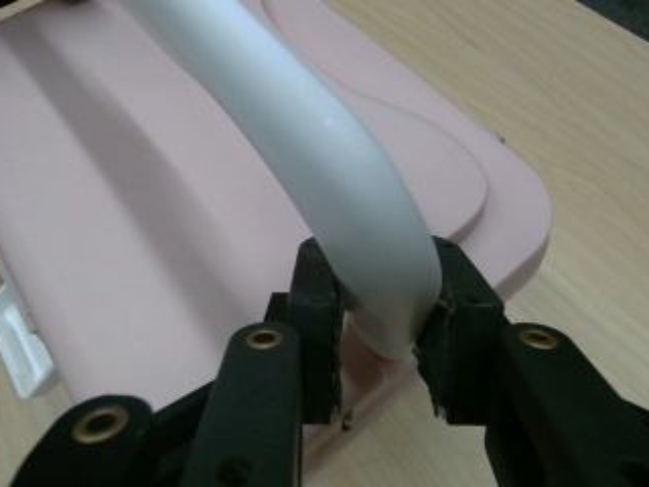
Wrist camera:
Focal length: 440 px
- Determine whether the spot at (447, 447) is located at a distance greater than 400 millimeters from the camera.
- no
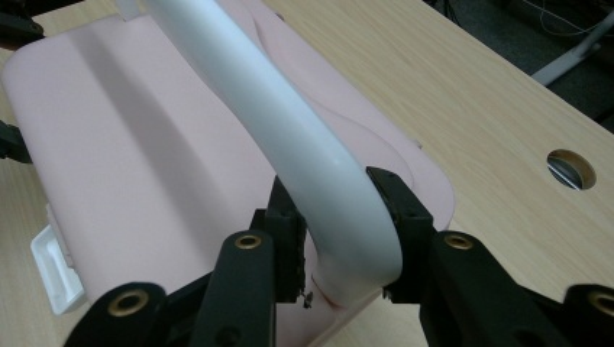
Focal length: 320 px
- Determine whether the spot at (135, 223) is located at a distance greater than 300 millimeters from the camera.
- no
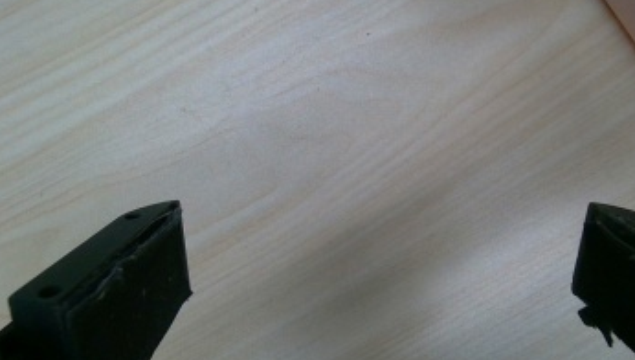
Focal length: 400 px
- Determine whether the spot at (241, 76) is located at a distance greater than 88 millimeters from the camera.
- yes
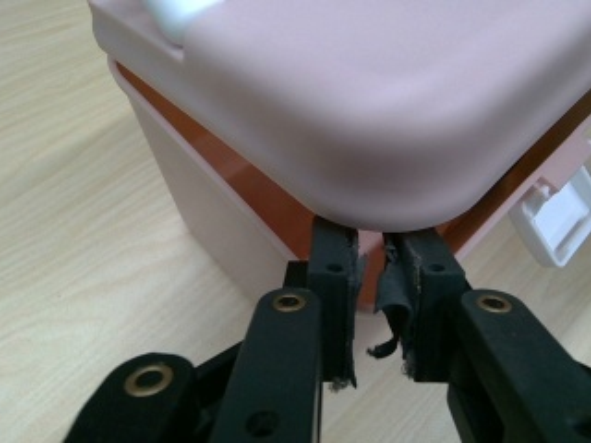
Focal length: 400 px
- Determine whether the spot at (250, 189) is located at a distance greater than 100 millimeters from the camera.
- yes
